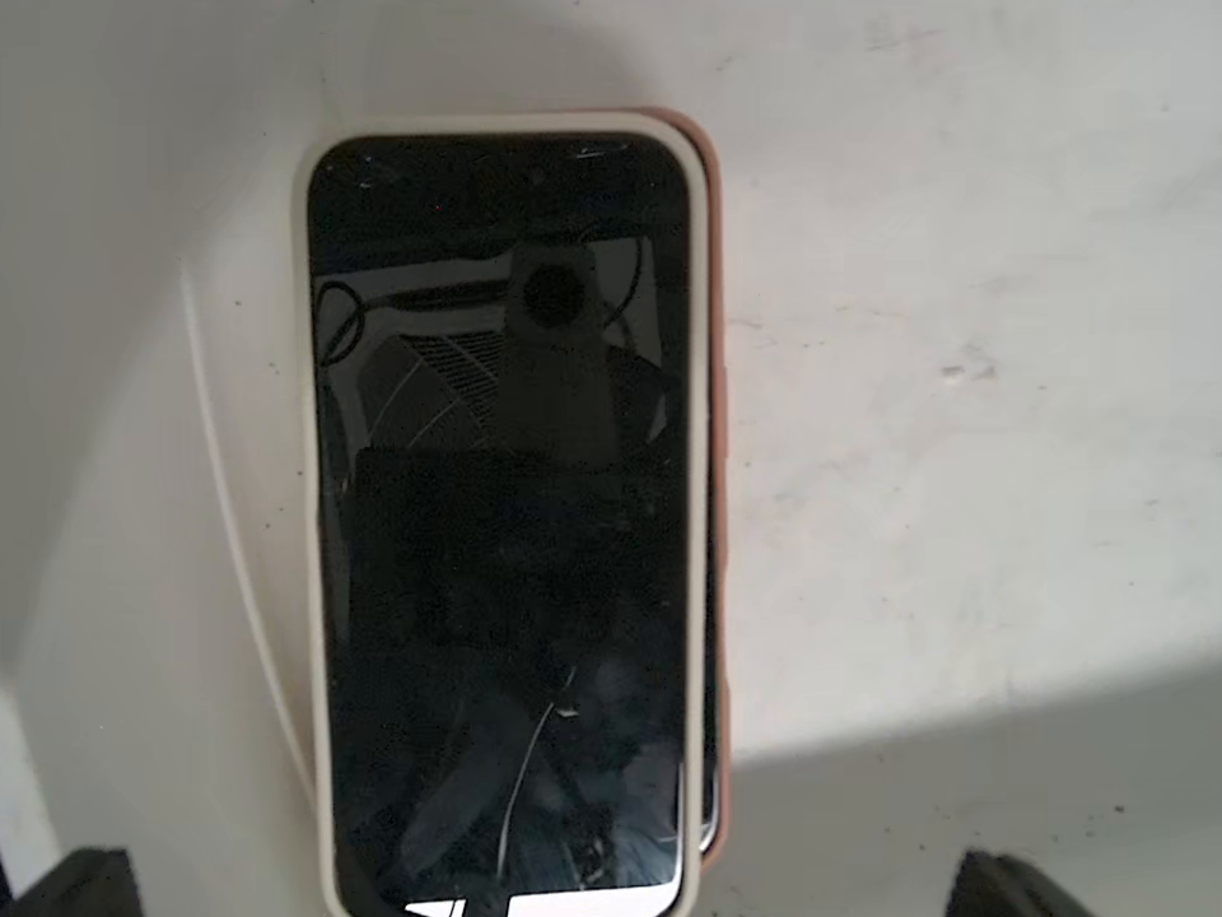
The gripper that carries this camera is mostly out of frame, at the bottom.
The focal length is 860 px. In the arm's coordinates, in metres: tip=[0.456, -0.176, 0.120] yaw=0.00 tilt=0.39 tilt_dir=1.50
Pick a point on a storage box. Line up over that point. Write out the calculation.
Storage box: pixel (1057, 279)
Spot straight below the gripper: (536, 676)
Gap right in the picture ~ 0.118 m
Gap up in the picture ~ 0.072 m
Picture right, in the arm's axes = (cos(yaw), sin(yaw)) = (cos(0.00), sin(0.00)) = (1.000, 0.000)
Picture up, in the arm's axes = (-sin(yaw), cos(yaw)) = (0.000, 1.000)
Move = gap right * picture right + gap up * picture up = 0.118 * (1.000, 0.000) + 0.072 * (0.000, 1.000) = (0.118, 0.072) m
Goal = tip + move = (0.456, -0.176) + (0.118, 0.072) = (0.574, -0.104) m
Length of the move = sqrt(0.118**2 + 0.072**2) = 0.138 m
Already lined up (within 0.02 m)? 0.138 >= 0.02, so no
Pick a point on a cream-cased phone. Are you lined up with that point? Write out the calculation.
Cream-cased phone: pixel (499, 531)
Spot straight below the gripper: (536, 676)
Gap right in the picture ~ -0.006 m
Gap up in the picture ~ 0.027 m
Picture right, in the arm's axes = (cos(yaw), sin(yaw)) = (cos(0.00), sin(0.00)) = (1.000, 0.000)
Picture up, in the arm's axes = (-sin(yaw), cos(yaw)) = (0.000, 1.000)
Move = gap right * picture right + gap up * picture up = -0.006 * (1.000, 0.000) + 0.027 * (0.000, 1.000) = (-0.006, 0.027) m
Goal = tip + move = (0.456, -0.176) + (-0.006, 0.027) = (0.450, -0.149) m
Length of the move = sqrt((-0.006)**2 + 0.027**2) = 0.028 m
Lined up (within 0.02 m)? 0.028 >= 0.02, so no
